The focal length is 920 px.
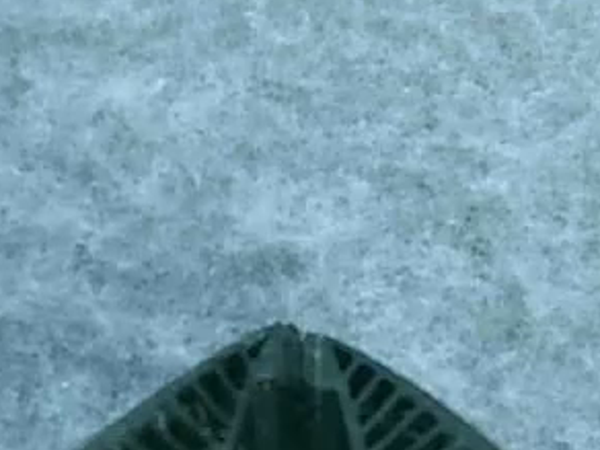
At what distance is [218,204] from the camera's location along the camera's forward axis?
14.4cm

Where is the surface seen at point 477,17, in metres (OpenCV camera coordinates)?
(0.029, -0.034, 0.149)

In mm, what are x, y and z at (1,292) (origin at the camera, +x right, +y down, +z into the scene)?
(-44, 10, 142)

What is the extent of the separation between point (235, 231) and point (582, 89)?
2.37 inches

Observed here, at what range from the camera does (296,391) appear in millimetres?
115

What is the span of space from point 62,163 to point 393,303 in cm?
5.5

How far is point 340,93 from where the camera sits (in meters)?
0.147

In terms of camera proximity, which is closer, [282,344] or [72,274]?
[282,344]

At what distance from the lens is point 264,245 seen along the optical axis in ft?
0.470

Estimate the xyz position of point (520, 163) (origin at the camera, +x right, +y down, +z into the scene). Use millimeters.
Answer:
(35, -10, 145)

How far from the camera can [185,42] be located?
14.9cm

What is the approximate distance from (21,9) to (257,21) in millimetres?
38

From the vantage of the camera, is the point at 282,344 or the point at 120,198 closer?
the point at 282,344

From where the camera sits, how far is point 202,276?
0.467ft

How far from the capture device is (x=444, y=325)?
0.141 m

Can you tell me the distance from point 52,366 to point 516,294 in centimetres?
7.0

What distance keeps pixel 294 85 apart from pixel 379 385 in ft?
0.183

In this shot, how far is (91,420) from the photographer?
139 mm

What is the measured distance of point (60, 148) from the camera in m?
0.146
